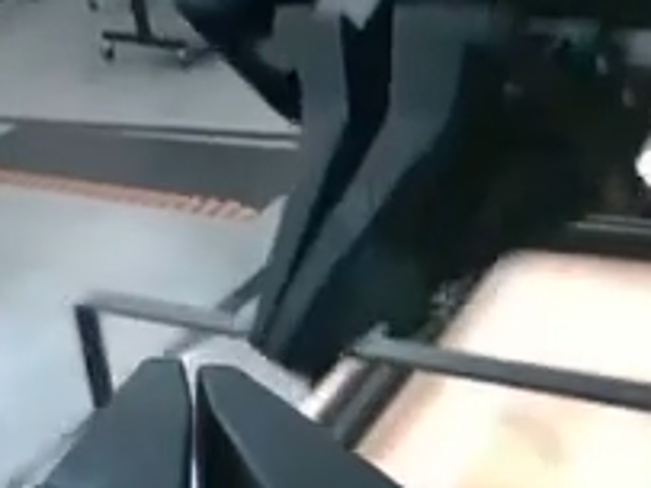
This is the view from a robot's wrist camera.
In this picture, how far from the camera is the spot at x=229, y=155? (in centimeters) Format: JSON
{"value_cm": 327.2}

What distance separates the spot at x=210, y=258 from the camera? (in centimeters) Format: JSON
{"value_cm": 263.7}

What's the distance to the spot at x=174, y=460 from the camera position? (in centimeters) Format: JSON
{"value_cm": 7.9}

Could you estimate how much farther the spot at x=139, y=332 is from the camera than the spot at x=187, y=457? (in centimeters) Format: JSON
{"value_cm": 226.7}

